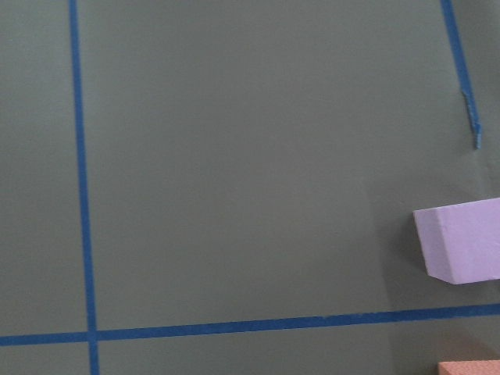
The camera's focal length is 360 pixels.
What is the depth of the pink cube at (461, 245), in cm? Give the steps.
Real span ≈ 6.0 cm
Edge pixels: (456, 204), (467, 283)
Span in the image = √((467 - 456)² + (283 - 204)²) = 80 px
Distance from the camera = focal length × real span / span in the image = 360 × 6.0 / 80 = 27.0 cm
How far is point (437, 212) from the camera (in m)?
0.284
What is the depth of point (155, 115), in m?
0.389
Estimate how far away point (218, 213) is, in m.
0.368
